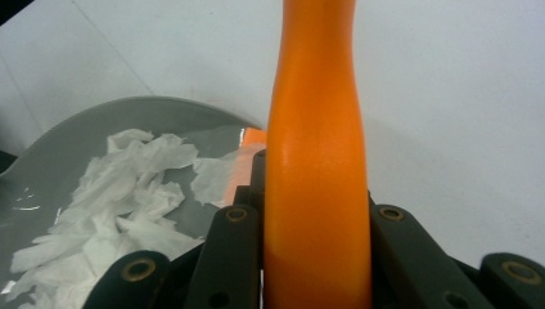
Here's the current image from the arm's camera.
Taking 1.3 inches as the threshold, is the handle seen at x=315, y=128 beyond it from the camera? yes
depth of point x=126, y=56 9.5 inches.
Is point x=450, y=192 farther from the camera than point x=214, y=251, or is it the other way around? Point x=450, y=192 is deeper.
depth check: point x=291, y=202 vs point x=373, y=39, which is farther Point x=373, y=39 is the farther one.
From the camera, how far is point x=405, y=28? Roughly 7.0 inches.
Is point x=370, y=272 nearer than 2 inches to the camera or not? no
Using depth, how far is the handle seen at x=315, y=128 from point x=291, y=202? Just about 0.8 inches.
